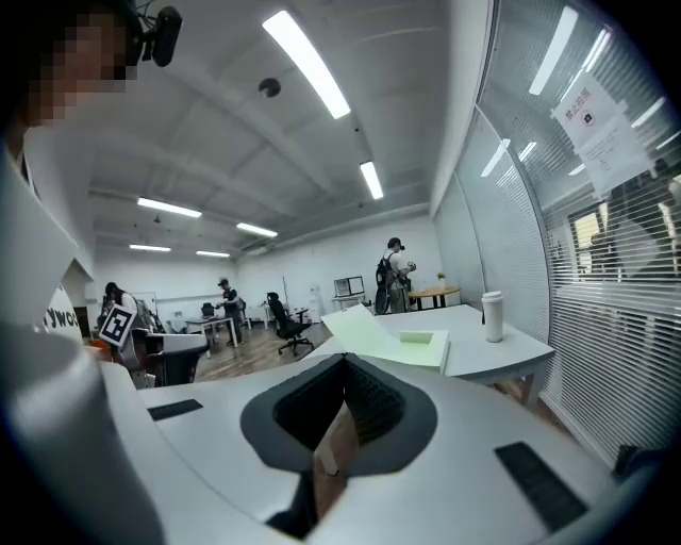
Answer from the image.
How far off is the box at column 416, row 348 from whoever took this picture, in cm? 69.1 cm
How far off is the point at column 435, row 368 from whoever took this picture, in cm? 38.1 cm
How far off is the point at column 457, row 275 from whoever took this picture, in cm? 260.4 cm
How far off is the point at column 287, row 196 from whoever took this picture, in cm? 387.4 cm
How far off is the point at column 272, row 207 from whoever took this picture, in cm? 402.1 cm
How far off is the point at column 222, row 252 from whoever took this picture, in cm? 486.5 cm
